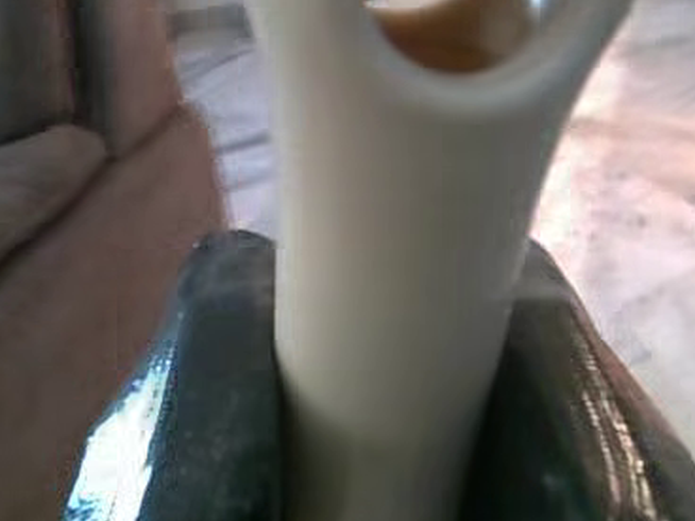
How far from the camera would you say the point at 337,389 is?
0.06 meters

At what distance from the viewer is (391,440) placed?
6.6cm

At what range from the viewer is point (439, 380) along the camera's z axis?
6.4 cm

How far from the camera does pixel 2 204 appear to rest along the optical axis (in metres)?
0.83

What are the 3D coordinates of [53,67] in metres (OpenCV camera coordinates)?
(-0.360, -0.237, 0.911)

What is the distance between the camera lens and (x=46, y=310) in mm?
877

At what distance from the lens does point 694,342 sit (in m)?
1.19

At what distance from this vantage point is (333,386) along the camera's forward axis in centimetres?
6.3

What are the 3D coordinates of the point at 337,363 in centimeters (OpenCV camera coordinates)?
(-0.1, 0.8, 6.2)

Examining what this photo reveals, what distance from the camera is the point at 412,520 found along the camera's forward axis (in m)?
0.07

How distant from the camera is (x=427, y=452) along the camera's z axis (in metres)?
0.07
